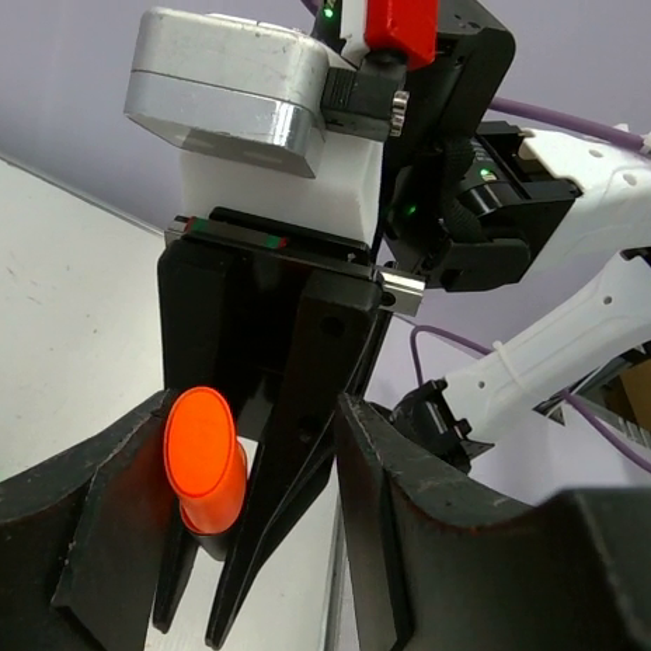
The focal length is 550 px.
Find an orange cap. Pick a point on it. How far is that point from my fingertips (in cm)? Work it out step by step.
Where the fingertips would meet: at (255, 404), depth ≈ 14.9 cm
Orange cap: at (204, 452), depth ≈ 11.8 cm
Forward = object depth - fingertip depth = 11.8 - 14.9 = -3.1 cm
Right of the fingertips ≈ -1.0 cm
Down from the fingertips ≈ 0.7 cm
Total distance = sqrt(forward^2 + right^2 + down^2) = sqrt((-3.1)^2 + (-1.0)^2 + 0.7^2) = 3.3 cm
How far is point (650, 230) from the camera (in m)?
0.311
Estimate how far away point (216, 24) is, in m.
0.113
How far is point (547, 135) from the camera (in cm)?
28.6
